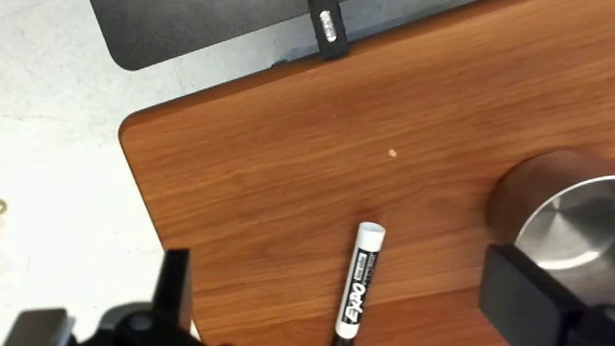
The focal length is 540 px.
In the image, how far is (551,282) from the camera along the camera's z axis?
14.2 centimetres

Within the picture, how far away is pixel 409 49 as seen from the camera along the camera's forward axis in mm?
368

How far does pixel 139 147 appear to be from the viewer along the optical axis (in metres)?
0.401

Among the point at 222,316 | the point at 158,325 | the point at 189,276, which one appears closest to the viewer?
the point at 158,325

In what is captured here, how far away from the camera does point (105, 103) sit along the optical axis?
1.171m

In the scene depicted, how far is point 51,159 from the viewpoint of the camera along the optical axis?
4.006 feet

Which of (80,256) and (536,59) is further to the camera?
(80,256)

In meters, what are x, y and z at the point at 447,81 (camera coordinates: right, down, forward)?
(0.091, -0.060, 0.374)

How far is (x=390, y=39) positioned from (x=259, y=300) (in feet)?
0.731

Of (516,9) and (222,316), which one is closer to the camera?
(516,9)

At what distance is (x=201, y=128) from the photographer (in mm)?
393

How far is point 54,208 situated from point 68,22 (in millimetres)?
442

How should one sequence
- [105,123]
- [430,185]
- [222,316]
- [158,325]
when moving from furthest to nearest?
[105,123] > [222,316] > [430,185] > [158,325]

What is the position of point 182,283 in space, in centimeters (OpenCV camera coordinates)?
(-3.1, 2.7, 12.9)

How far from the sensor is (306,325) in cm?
43.9

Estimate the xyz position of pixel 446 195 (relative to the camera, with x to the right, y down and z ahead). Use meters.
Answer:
(0.098, 0.016, 0.398)

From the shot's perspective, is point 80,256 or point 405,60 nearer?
point 405,60

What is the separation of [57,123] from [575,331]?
49.35 inches

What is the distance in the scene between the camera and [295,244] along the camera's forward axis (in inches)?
16.45

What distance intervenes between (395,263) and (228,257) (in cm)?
13.0

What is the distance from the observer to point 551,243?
401 millimetres

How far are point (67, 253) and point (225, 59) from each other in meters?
0.639

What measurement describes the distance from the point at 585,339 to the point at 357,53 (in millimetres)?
284
